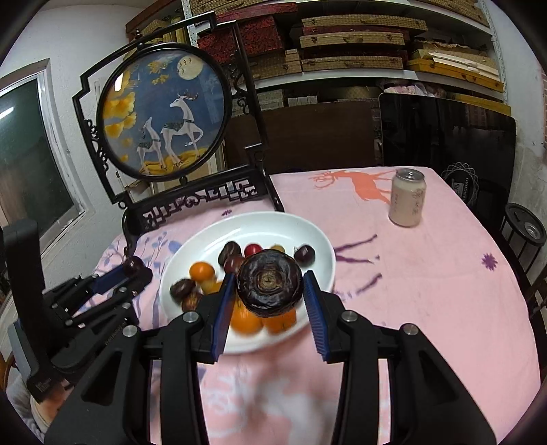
Say the round deer painting at <160, 116> is blown leftward. Does it drift toward the middle or the edge of the image?
the edge
For an arm entering from the left edge of the camera's view, which of the dark fruit at <270, 284> or the round deer painting at <160, 116> is first in line?
the round deer painting
A graduated filter darkens the photo progressively toward its top edge. Which of the round deer painting at <160, 116> or the orange at <276, 325> gets darkened more?
the round deer painting
Picture a shutter sliding up over the image from the bottom. Which gets covered first: the orange at <276, 325> or the round deer painting at <160, 116>?
the orange
Moving straight from the camera at a steady speed, which of the dark fruit at <270, 284> or the orange at <276, 325> would be reached sooner?
the dark fruit
